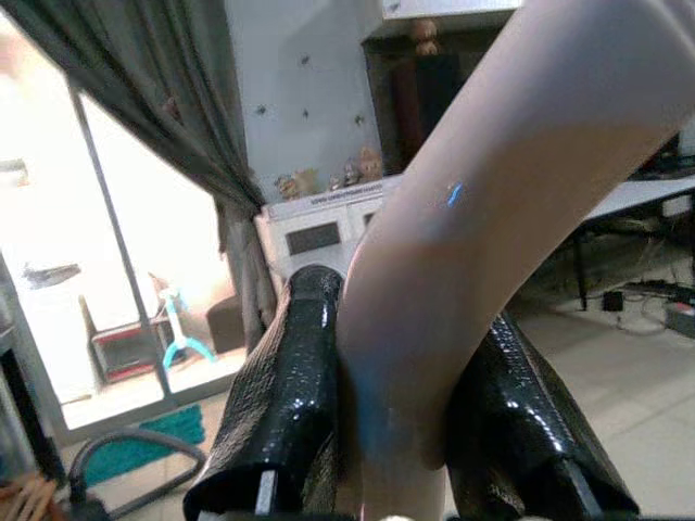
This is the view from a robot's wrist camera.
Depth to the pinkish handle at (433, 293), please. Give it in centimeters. 5.7 cm
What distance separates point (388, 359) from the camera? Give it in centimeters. 6.1 cm
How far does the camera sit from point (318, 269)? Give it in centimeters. 9.1 cm
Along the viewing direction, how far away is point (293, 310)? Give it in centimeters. 7.0 cm
